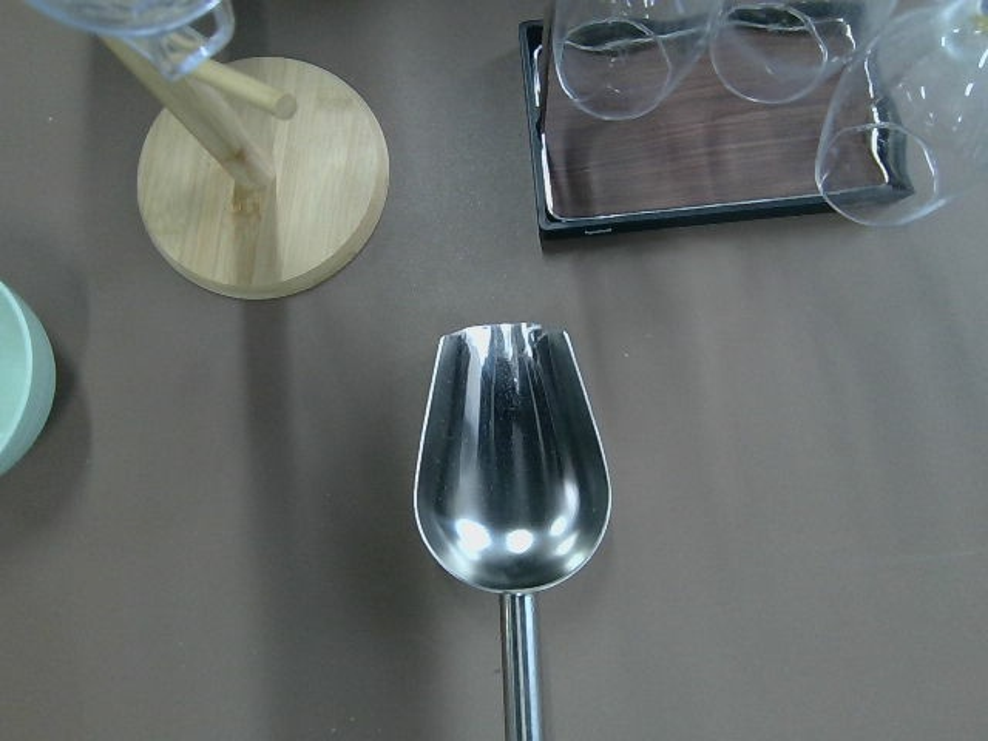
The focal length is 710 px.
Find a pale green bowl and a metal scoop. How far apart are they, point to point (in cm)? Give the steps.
Pale green bowl: at (16, 423), depth ≈ 35.8 cm
Metal scoop: at (513, 487), depth ≈ 37.3 cm
Gap in the image plane ≈ 25.2 cm
Depth gap = 37.3 - 35.8 = 1.5 cm
Straight-line distance = √(gap in the image plane² + depth gap²) = √(25.2² + 1.5²) = 25.2 cm
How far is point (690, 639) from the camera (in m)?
0.376
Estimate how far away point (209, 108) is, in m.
0.339
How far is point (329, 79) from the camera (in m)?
0.431
